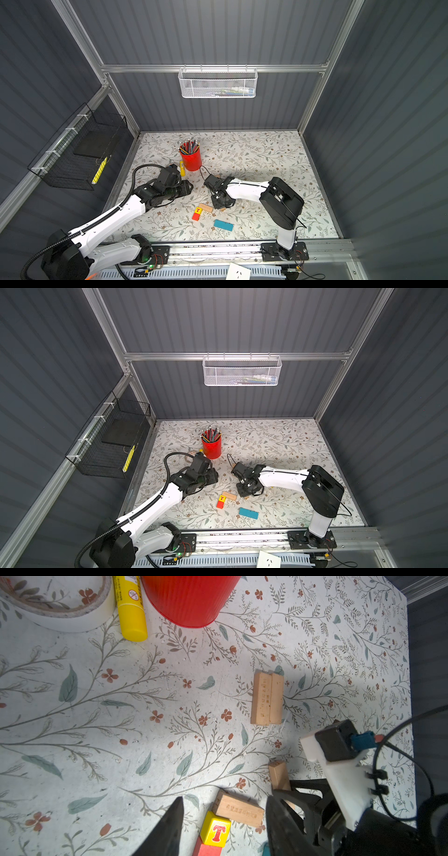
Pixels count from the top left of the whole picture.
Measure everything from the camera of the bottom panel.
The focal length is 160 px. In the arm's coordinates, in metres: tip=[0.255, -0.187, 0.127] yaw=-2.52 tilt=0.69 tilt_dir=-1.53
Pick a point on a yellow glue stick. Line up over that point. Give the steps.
Yellow glue stick: pixel (131, 607)
Going straight down, the gripper lands at: (184, 767)
Error right in the picture ≈ -0.063 m
Error up in the picture ≈ 0.162 m
Picture right, in the arm's axes = (cos(yaw), sin(yaw)) = (cos(-2.52), sin(-2.52)) = (-0.813, -0.582)
Picture up, in the arm's axes = (-sin(yaw), cos(yaw)) = (0.582, -0.813)
Move = error right · picture right + error up · picture up = -0.063 · (-0.813, -0.582) + 0.162 · (0.582, -0.813) = (0.146, -0.095) m
Goal = tip + move = (0.255, -0.187) + (0.146, -0.095) = (0.401, -0.282) m
Distance to move = √(0.146² + (-0.095)²) = 0.174 m
Lined up already (within 0.02 m)? 0.174 ≥ 0.02, so no
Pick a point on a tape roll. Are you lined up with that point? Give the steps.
Tape roll: pixel (61, 617)
Going straight down, the gripper lands at: (184, 767)
Error right in the picture ≈ -0.116 m
Error up in the picture ≈ 0.137 m
Picture right, in the arm's axes = (cos(yaw), sin(yaw)) = (cos(-2.52), sin(-2.52)) = (-0.813, -0.582)
Picture up, in the arm's axes = (-sin(yaw), cos(yaw)) = (0.582, -0.813)
Move = error right · picture right + error up · picture up = -0.116 · (-0.813, -0.582) + 0.137 · (0.582, -0.813) = (0.174, -0.044) m
Goal = tip + move = (0.255, -0.187) + (0.174, -0.044) = (0.429, -0.231) m
Distance to move = √(0.174² + (-0.044)²) = 0.179 m
Lined up (within 0.02 m)? 0.179 ≥ 0.02, so no
